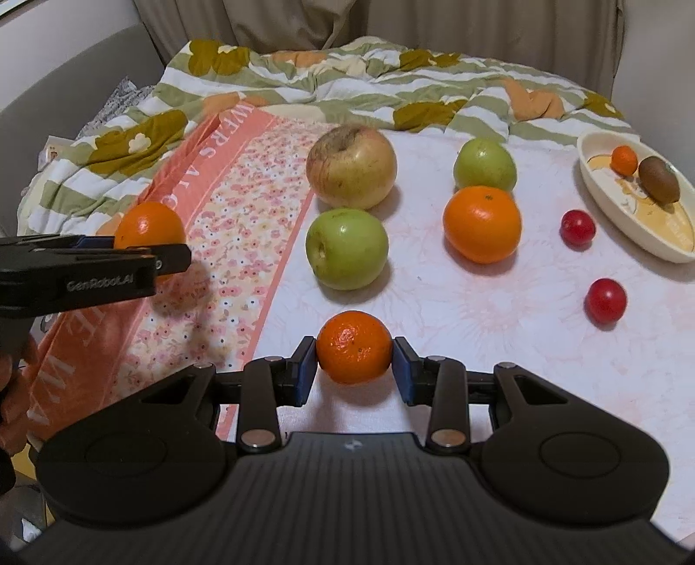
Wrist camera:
Operator: How far does the cream oval dish lie from the point of view of this shot, in inches? Answer "N/A" if you can't see it.
Robot: The distance from the camera to the cream oval dish is 8.4 in.
Operator: At which pixel can you see a small mandarin, and how far away, in inches? Answer "N/A" if you can't see it.
Robot: <354, 348>, 5.1 in
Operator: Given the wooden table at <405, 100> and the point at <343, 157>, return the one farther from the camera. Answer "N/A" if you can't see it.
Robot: N/A
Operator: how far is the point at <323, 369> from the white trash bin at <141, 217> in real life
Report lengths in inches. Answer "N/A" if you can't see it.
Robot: N/A
Operator: Please tell me the depth of the point at <106, 370> as seen from the camera. Report lengths in inches.
Robot: The point at <106, 370> lies at roughly 7.5 in from the camera.
Operator: What's the spatial distance between the green apple at <346, 249> and the point at <352, 102>, in inches? Answer "N/A" if you can't see it.
Robot: The vector from the green apple at <346, 249> to the point at <352, 102> has a length of 27.3 in.
